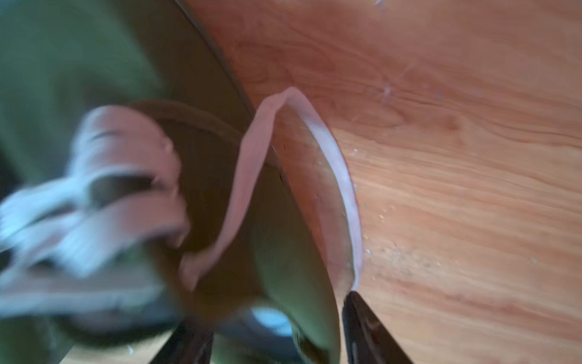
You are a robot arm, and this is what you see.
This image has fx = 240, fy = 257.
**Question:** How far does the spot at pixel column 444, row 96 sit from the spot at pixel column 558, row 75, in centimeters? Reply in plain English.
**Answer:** Roughly 6.6 cm in a straight line.

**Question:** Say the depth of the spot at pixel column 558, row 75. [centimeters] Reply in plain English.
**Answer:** Its depth is about 14.3 cm.

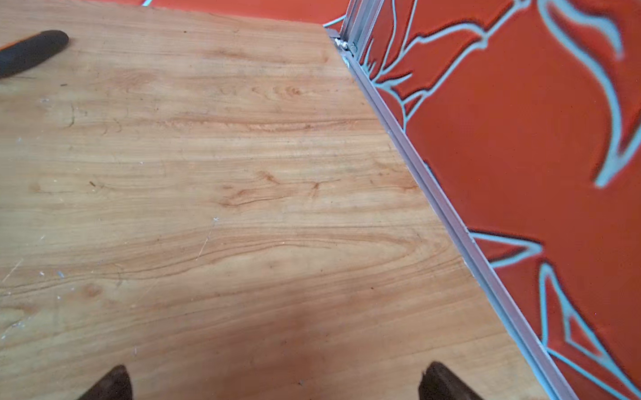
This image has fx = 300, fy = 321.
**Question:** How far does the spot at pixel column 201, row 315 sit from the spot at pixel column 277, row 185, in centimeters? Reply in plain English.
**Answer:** Roughly 11.2 cm in a straight line.

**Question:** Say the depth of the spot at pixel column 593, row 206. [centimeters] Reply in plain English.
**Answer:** Its depth is about 24.6 cm.

